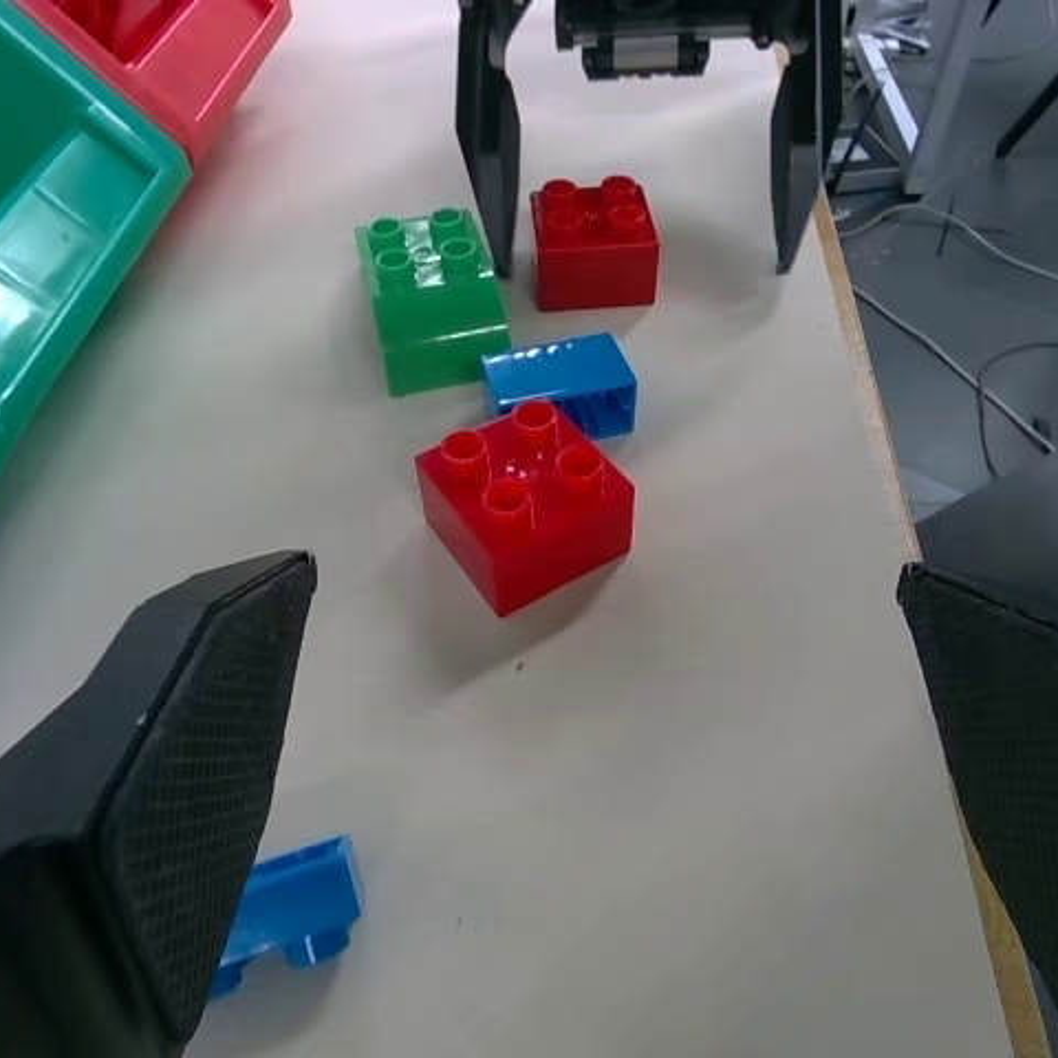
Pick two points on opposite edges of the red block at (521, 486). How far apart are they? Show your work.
Real size ≈ 3.6 cm
Edge pixels: (490, 425), (568, 580)
Size in the image = √((568 - 490)² + (580 - 425)²) = 174 px
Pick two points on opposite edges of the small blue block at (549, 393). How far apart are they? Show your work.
Real size ≈ 3.5 cm
Edge pixels: (487, 404), (635, 380)
Size in the image = √((635 - 487)² + (404 - 380)²) = 150 px
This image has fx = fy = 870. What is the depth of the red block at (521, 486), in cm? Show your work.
Depth = focal length × real size / size in the image = 870 × 3.6 / 174 = 18.0 cm
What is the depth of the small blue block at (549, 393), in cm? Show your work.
Depth = focal length × real size / size in the image = 870 × 3.5 / 150 = 20.3 cm
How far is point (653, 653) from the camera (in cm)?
17.0
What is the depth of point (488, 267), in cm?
22.9
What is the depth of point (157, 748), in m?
0.063
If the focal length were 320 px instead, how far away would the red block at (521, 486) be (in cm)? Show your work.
Depth = focal length × real size / size in the image = 320 × 3.6 / 174 = 6.6 cm
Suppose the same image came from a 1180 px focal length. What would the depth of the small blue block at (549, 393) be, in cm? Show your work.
Depth = focal length × real size / size in the image = 1180 × 3.5 / 150 = 27.5 cm
